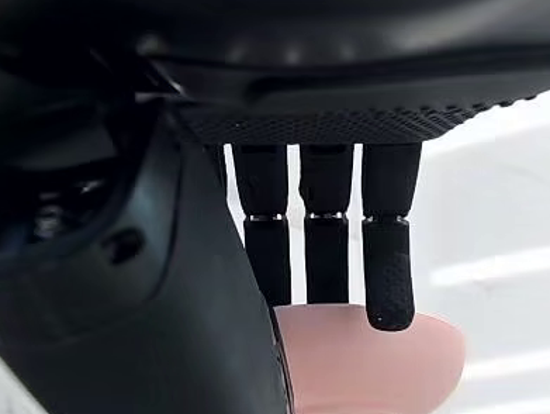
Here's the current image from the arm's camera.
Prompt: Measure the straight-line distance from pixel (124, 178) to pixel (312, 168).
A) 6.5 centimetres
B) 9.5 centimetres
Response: B)

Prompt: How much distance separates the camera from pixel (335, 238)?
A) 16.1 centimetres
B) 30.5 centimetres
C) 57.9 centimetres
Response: A)

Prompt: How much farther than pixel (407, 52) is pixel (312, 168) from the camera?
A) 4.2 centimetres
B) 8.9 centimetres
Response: B)

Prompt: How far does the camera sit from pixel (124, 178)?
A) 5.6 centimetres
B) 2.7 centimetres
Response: A)

